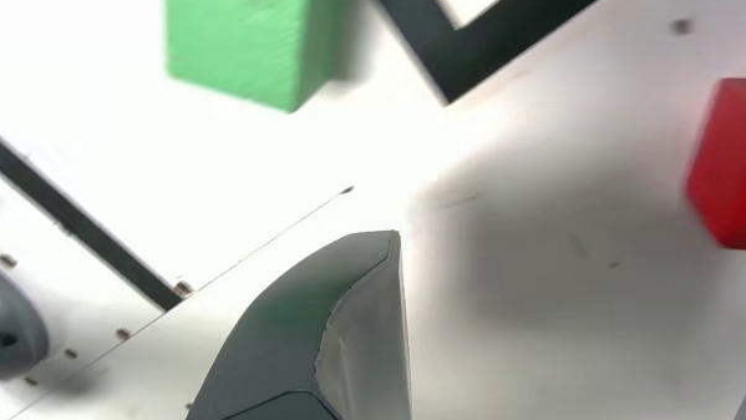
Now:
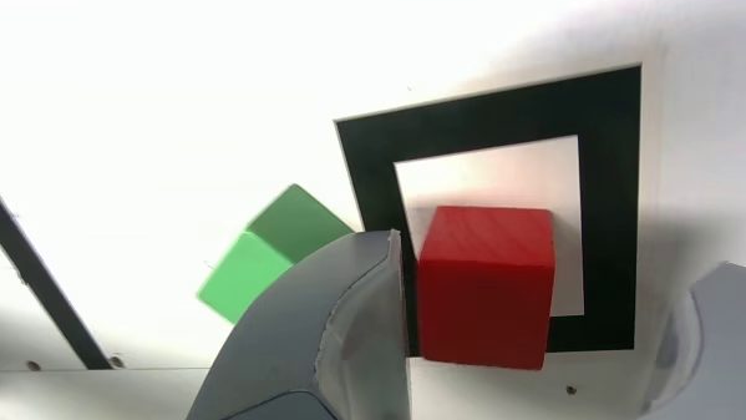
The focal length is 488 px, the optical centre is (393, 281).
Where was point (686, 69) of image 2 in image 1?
out of view
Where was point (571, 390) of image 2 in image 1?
[683, 30]
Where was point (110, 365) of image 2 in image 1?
[178, 296]
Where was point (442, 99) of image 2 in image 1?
out of view
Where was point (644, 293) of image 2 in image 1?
out of view
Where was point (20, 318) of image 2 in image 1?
[89, 282]
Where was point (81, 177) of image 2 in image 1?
[53, 68]
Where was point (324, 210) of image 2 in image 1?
out of view
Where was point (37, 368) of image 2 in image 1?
[126, 335]
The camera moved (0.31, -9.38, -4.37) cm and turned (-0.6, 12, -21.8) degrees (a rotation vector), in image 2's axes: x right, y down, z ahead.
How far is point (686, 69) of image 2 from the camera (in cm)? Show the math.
Same point in image 1: out of view, so can't triangulate
Depth ~ 13.9 cm
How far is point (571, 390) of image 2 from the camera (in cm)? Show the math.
Same point in image 1: (683, 30)
Lens distortion: small
Corrected for the turn = (683, 30) rotated by (0.6, -12, 21.8) degrees = (624, 146)
Parallax in y = 146 - 390 = -244 px
Pixels from centre = 146 - 281 = -135 px
Depth = (focal length * move down - pixels from centre * move ahead) / parallax = (488 * (-9.38) - (-135) * (-4.37)) / (-244) = (-4577.44 - 589.95) / (-244) = -5167.39 / (-244) = 21.2 cm
